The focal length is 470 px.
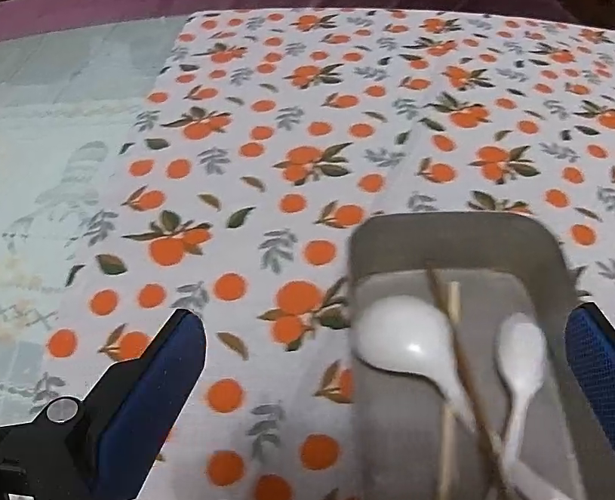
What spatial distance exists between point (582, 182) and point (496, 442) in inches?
9.60

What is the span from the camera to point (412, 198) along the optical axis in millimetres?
340

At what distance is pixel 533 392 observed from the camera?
22.3 cm

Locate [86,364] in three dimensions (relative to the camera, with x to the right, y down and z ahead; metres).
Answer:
(-0.140, 0.074, 0.263)

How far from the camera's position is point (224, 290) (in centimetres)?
29.7

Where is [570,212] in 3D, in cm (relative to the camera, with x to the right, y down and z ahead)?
(20.3, -2.5, 32.0)

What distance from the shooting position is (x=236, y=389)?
254mm

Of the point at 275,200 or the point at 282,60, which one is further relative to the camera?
the point at 282,60

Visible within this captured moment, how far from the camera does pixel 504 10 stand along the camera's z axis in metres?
0.832

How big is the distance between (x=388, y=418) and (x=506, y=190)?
0.207 metres

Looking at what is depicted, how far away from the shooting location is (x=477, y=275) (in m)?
0.287

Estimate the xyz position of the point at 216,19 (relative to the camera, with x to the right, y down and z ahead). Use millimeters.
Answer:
(-134, -304, 565)

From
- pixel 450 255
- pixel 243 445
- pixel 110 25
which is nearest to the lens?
pixel 243 445

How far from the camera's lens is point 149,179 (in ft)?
1.200

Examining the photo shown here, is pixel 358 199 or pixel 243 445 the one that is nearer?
pixel 243 445

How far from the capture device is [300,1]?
862 millimetres

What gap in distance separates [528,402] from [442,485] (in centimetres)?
6.5

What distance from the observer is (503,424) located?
224mm

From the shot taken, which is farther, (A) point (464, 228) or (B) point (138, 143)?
(B) point (138, 143)

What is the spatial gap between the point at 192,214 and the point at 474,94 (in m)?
0.299

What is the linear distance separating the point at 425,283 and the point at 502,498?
141mm

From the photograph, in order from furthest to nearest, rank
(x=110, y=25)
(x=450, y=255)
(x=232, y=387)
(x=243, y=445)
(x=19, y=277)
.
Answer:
(x=110, y=25)
(x=19, y=277)
(x=450, y=255)
(x=232, y=387)
(x=243, y=445)

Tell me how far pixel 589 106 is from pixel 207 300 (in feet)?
1.394
